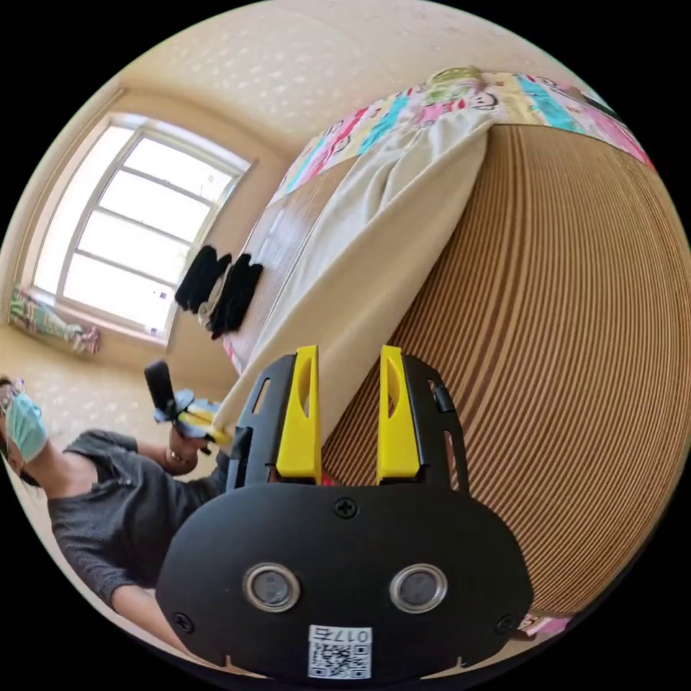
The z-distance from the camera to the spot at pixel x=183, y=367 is 63in.
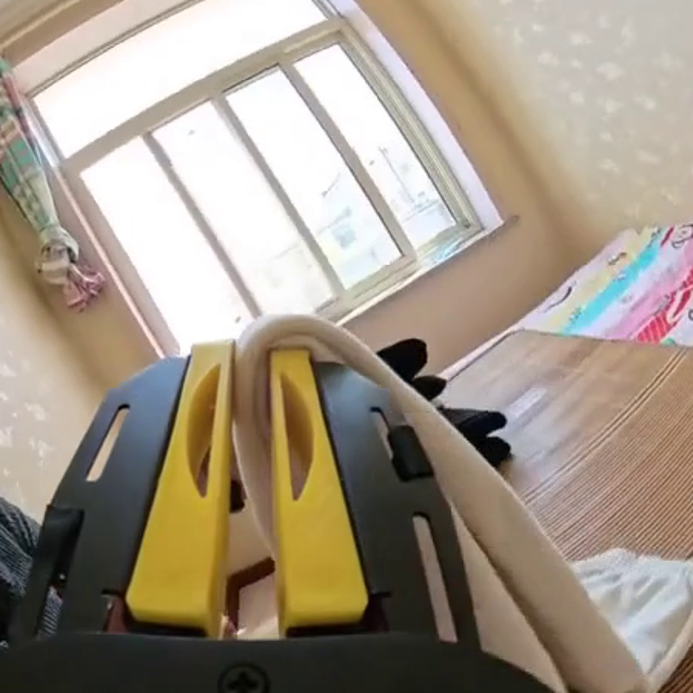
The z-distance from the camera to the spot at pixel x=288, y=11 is 85in.
